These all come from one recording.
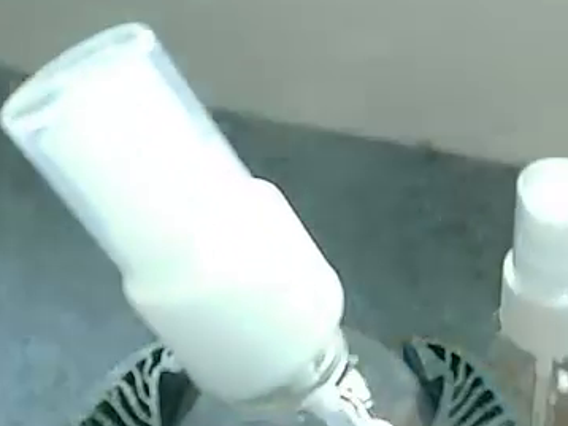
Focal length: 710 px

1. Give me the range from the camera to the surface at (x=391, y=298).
32.5 cm
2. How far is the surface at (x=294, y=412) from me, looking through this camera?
10.3 cm
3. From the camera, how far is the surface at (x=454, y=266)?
33.4 cm
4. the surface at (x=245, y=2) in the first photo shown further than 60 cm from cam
no
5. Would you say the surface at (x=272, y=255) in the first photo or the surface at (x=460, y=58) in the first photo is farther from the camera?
the surface at (x=460, y=58) in the first photo
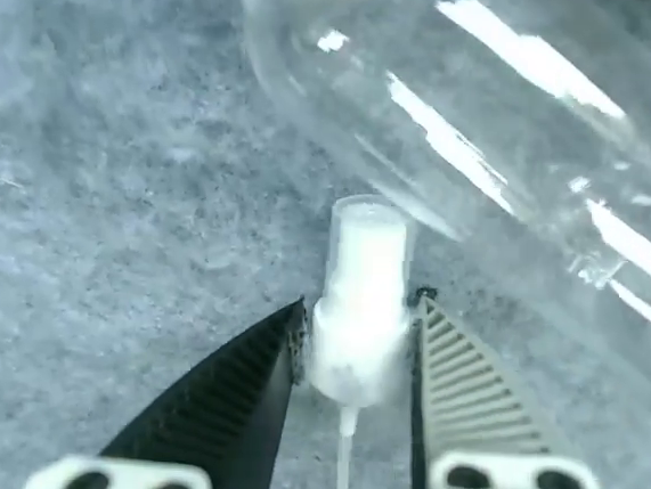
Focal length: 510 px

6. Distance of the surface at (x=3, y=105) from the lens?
11.0 cm
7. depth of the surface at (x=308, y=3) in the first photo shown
40.6 cm
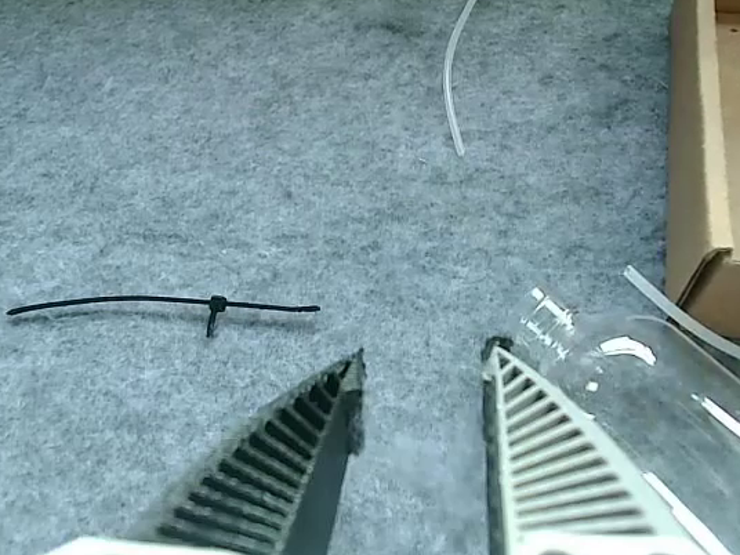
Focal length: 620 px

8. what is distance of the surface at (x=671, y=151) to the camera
21.2 cm
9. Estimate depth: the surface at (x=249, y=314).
20.7 cm
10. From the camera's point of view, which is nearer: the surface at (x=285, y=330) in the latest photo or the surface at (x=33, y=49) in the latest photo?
the surface at (x=285, y=330) in the latest photo
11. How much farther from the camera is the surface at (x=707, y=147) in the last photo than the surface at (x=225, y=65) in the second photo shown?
6.6 cm
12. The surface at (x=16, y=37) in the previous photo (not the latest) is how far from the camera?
10.4 cm
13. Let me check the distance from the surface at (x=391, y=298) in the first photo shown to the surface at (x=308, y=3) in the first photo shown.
18.1 cm
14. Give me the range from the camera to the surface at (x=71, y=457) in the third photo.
19.0 cm
